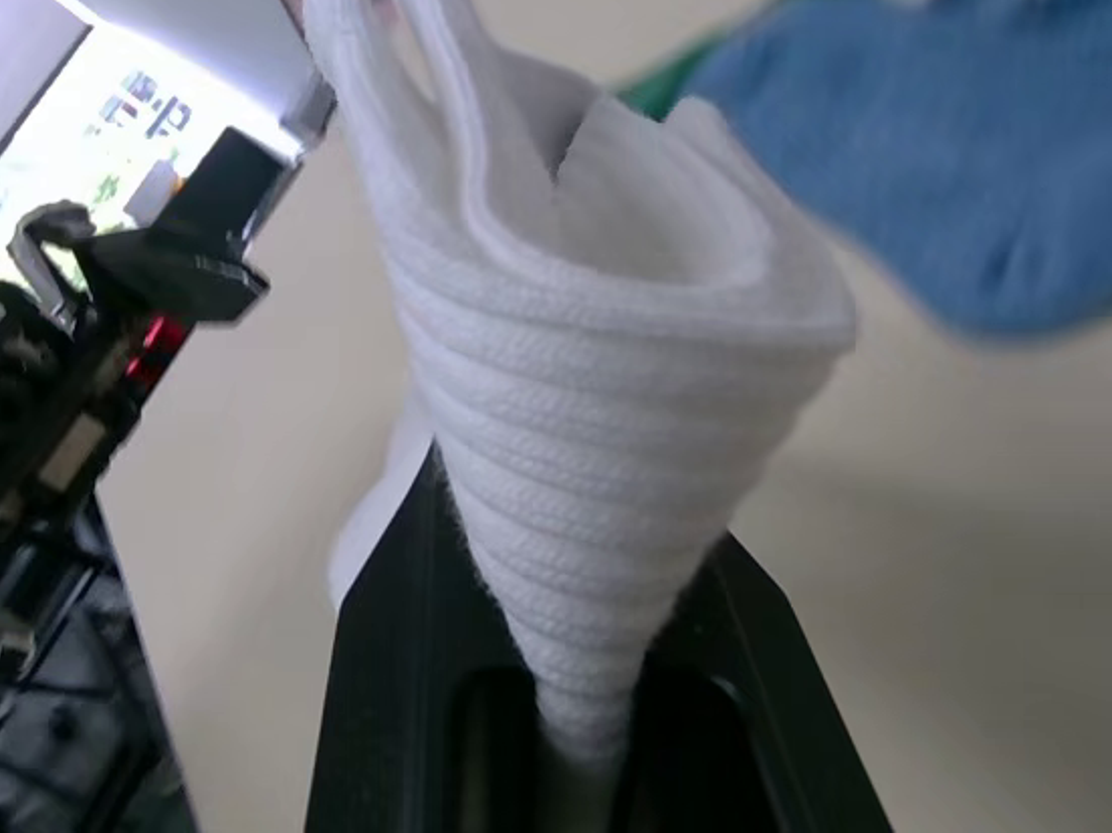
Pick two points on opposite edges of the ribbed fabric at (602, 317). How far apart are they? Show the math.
Real size ≈ 3.5 cm
Edges: (414, 380), (822, 244)
Apparent size = √((822 − 414)² + (380 − 244)²) = 430 px
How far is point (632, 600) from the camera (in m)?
0.06
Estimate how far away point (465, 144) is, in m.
0.06
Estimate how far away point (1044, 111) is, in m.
0.21
